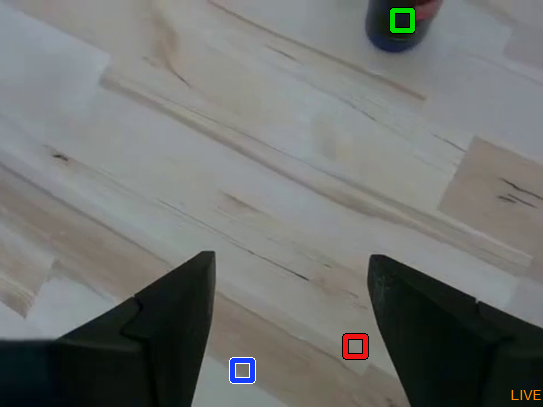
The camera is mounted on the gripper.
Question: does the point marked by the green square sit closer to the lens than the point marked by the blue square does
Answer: yes

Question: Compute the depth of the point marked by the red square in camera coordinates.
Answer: From the look of it, the point marked by the red square is 19.8 cm from the camera.

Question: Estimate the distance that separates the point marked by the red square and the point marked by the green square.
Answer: The segment joining the point marked by the red square and the point marked by the green square has a length of 16.5 cm.

